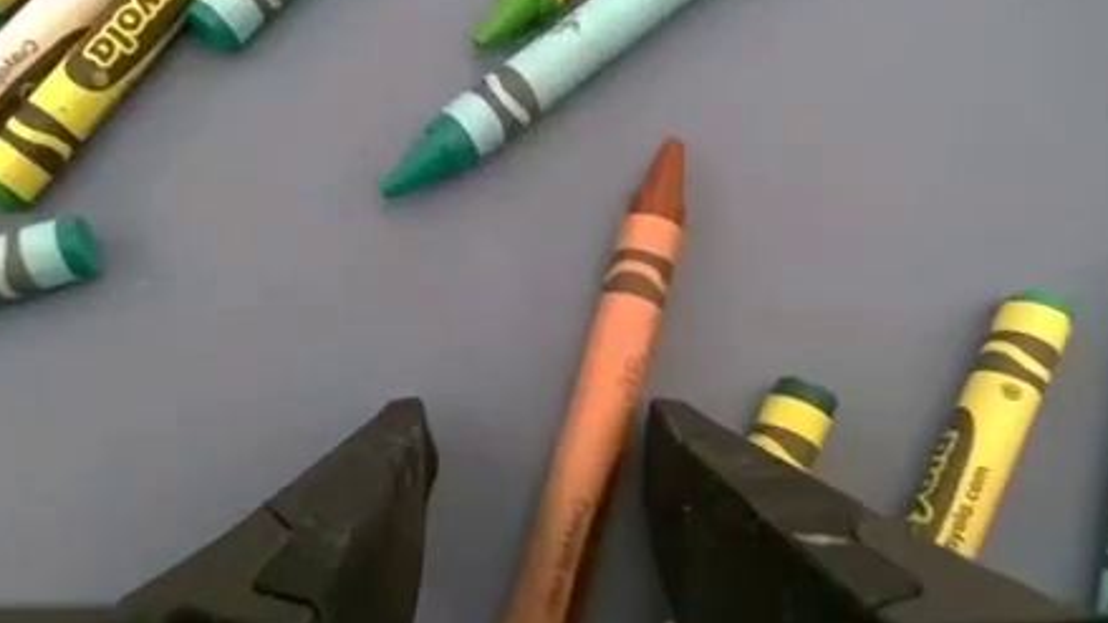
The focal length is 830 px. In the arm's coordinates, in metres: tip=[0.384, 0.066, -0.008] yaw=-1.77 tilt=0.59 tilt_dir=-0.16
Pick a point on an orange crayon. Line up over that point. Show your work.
Orange crayon: pixel (599, 455)
Spot straight below the gripper: (538, 450)
Gap right in the picture ~ 0.008 m
Gap up in the picture ~ 0.000 m
Picture right, in the arm's axes = (cos(yaw), sin(yaw)) = (cos(-1.77), sin(-1.77)) = (-0.198, -0.980)
Picture up, in the arm's axes = (-sin(yaw), cos(yaw)) = (0.980, -0.198)
Move = gap right * picture right + gap up * picture up = 0.008 * (-0.198, -0.980) + 0.000 * (0.980, -0.198) = (-0.002, -0.008) m
Goal = tip + move = (0.384, 0.066) + (-0.002, -0.008) = (0.382, 0.058) m
Length of the move = sqrt((-0.002)**2 + (-0.008)**2) = 0.008 m
Already lined up (within 0.02 m)? 0.008 < 0.02, so yes
